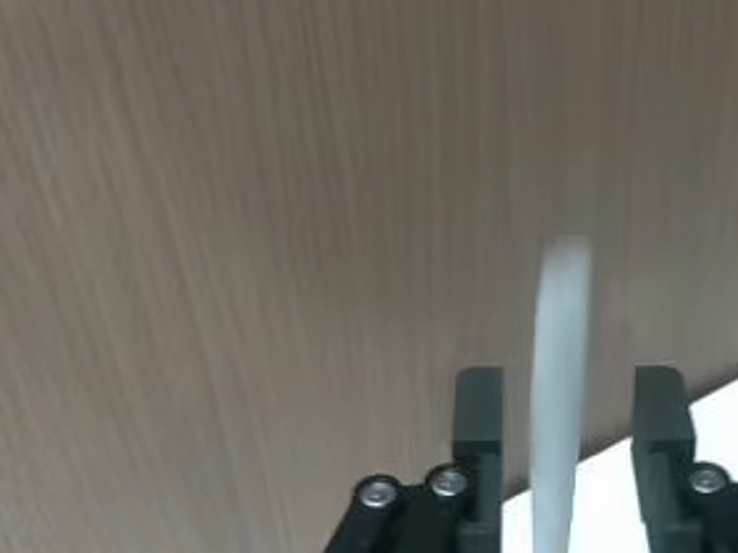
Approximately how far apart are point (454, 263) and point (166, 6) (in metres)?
0.147

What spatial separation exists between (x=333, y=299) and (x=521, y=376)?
10.9cm

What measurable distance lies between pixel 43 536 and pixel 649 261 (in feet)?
0.841

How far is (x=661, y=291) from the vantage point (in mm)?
441

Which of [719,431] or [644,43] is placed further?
[719,431]

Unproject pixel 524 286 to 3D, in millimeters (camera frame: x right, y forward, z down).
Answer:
(63, 396, 4)

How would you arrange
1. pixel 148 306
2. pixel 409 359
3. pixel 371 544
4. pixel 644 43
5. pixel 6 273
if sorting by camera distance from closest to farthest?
pixel 371 544 < pixel 6 273 < pixel 148 306 < pixel 644 43 < pixel 409 359

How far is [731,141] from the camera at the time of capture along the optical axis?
408 mm

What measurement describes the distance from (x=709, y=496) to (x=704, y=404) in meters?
0.347

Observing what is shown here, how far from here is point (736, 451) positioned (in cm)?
46.1

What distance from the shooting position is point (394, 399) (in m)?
0.395

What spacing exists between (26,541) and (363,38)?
0.650ft

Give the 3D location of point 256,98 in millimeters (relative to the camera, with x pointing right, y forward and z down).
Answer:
(-33, 301, -53)

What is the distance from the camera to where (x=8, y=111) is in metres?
0.272

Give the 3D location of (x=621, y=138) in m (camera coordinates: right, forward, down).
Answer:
(0.099, 0.378, -0.054)

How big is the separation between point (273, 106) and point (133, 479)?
140 millimetres

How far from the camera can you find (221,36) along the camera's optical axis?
286 mm

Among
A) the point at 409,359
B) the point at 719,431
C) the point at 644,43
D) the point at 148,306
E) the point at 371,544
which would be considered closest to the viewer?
the point at 371,544

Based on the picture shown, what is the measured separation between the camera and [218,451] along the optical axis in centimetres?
36.8

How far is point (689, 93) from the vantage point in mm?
381

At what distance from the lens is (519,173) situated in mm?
363

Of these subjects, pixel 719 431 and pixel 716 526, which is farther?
pixel 719 431

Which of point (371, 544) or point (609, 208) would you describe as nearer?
point (371, 544)
